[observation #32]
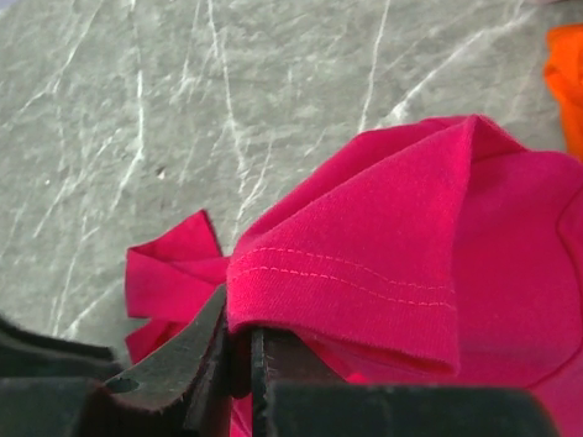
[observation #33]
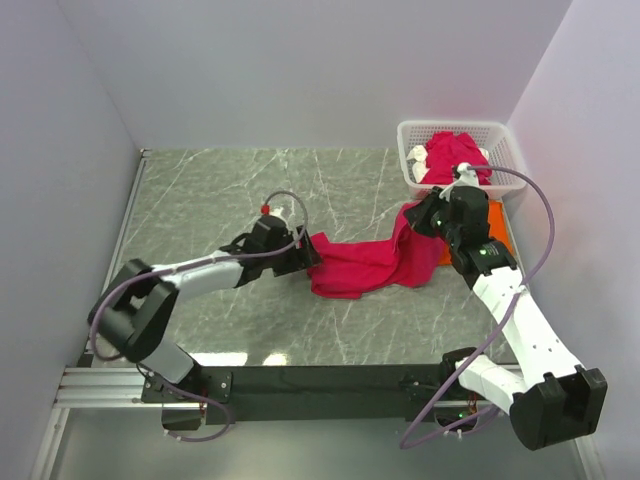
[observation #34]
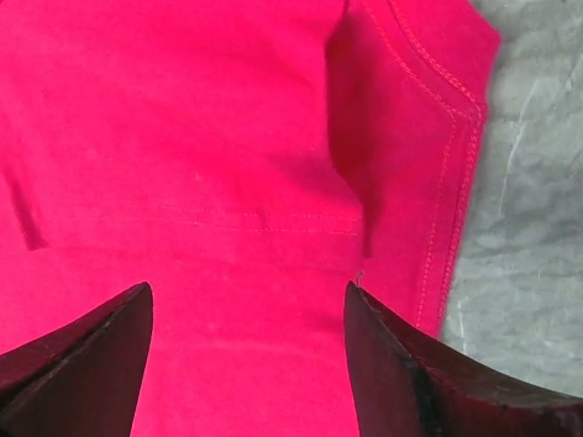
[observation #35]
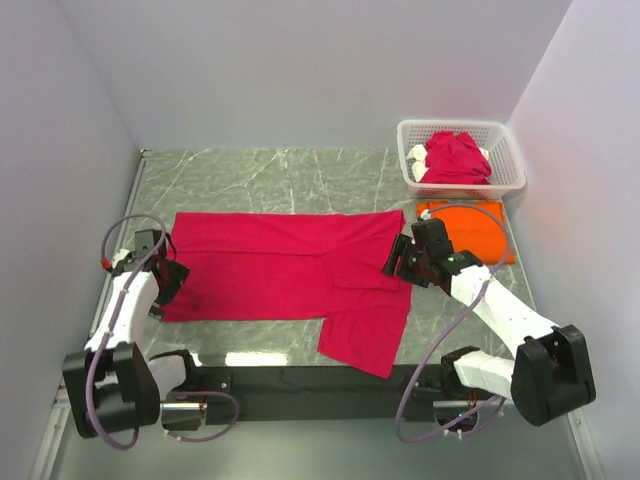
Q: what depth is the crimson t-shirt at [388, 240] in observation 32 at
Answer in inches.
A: ~5.7 inches.
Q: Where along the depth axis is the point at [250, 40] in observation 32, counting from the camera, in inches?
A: ~17.9 inches.
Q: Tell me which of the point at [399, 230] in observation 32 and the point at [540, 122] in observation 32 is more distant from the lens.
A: The point at [540, 122] in observation 32.
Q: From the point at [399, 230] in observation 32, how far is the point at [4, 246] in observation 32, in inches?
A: ~22.4 inches.
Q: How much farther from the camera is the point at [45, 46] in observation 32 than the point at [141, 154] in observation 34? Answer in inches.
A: 15.3 inches.
